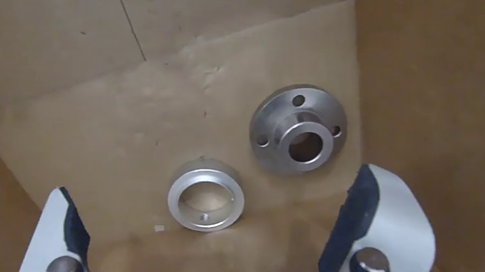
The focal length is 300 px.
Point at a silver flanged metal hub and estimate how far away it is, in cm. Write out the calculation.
Location: (298, 129)
Edges: (250, 129), (346, 129)
Apparent span = 346 - 250 = 96 px
Real span: about 5.6 cm
Distance = focal length * real span / apparent span = 300 * 5.6 / 96 = 17.5 cm
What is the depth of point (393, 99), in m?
0.13
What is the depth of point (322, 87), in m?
0.17
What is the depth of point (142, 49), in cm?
15.6
